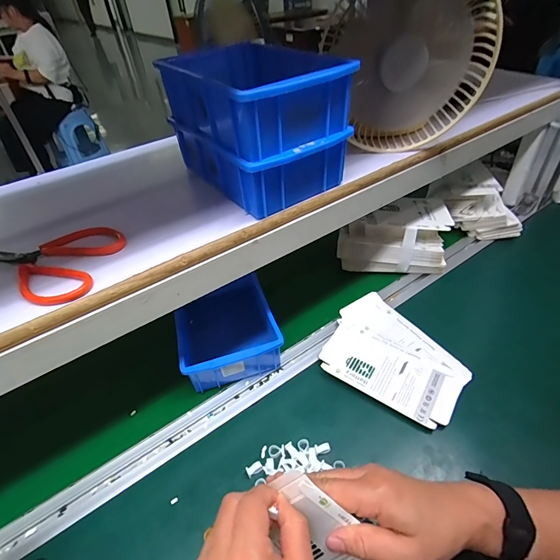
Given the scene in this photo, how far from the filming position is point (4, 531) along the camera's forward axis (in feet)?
1.157

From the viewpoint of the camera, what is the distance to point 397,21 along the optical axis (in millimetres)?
410

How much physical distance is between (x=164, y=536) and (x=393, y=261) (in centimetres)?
49.3

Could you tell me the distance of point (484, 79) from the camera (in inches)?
16.14

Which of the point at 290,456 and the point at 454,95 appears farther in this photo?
the point at 454,95

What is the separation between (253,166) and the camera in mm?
322

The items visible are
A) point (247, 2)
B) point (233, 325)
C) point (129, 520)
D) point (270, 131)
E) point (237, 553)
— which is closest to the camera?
point (237, 553)

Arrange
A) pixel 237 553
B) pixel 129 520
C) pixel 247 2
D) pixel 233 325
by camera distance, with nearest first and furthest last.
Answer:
pixel 237 553
pixel 129 520
pixel 233 325
pixel 247 2

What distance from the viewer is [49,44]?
2.058 metres

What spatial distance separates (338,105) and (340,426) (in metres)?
0.352

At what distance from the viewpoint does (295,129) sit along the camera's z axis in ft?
1.070

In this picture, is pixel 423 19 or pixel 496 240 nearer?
pixel 423 19

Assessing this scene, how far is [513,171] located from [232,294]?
62.9cm

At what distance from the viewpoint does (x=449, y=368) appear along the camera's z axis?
46.3 centimetres

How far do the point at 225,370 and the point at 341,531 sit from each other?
0.783 ft

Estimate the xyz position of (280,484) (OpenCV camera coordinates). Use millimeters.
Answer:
(1, 170, 293)

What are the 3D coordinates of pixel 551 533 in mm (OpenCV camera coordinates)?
(216, 202, 282)

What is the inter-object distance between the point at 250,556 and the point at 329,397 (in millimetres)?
242

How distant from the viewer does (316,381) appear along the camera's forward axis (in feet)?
1.530

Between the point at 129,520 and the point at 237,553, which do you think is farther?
the point at 129,520

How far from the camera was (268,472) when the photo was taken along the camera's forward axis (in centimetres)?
38.8

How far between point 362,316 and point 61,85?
2.582 meters

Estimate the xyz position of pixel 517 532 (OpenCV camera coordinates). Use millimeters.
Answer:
(186, 197, 276)
